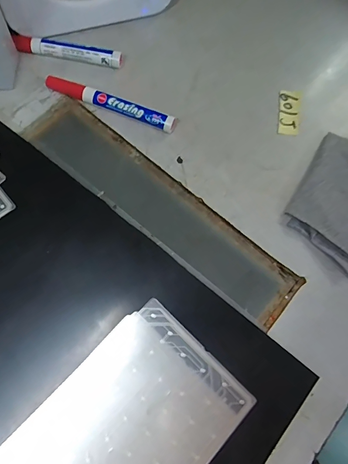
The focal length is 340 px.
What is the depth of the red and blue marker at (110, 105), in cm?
35.4
